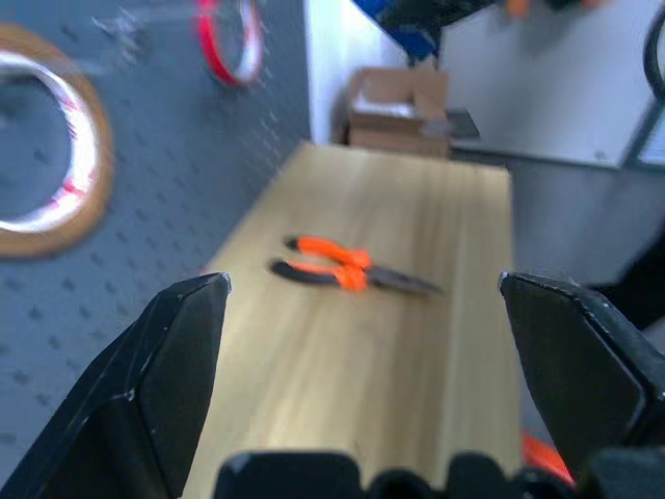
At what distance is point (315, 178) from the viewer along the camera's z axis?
53.2 centimetres

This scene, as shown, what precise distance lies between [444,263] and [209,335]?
14.03 inches

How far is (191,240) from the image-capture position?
352mm

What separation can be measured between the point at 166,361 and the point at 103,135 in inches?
8.30

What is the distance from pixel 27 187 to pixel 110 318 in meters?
0.105

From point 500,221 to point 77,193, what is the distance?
416 millimetres

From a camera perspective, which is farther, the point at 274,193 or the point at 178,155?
the point at 274,193

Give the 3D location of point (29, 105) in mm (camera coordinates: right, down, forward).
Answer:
(-145, -71, 195)

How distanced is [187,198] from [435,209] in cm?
28.5

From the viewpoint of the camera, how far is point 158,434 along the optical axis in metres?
0.065

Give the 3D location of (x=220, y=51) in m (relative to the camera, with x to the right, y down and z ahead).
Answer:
(-0.091, -0.165, 0.333)

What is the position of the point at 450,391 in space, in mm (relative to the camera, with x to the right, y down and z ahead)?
(91, 107, 315)

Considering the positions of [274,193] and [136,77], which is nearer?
[136,77]

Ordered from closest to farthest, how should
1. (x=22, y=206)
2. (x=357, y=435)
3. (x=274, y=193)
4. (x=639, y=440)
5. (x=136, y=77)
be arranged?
(x=639, y=440), (x=22, y=206), (x=136, y=77), (x=357, y=435), (x=274, y=193)

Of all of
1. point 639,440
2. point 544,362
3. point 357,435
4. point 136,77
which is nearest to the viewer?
point 639,440

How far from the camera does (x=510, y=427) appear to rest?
294 millimetres

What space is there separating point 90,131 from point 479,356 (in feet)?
1.046

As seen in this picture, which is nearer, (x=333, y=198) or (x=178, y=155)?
(x=178, y=155)

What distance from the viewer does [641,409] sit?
62 mm

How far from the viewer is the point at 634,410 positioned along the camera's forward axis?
0.062 metres

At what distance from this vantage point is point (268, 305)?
1.223 feet

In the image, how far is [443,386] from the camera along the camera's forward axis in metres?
0.318

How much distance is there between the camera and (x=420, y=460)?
0.903 feet
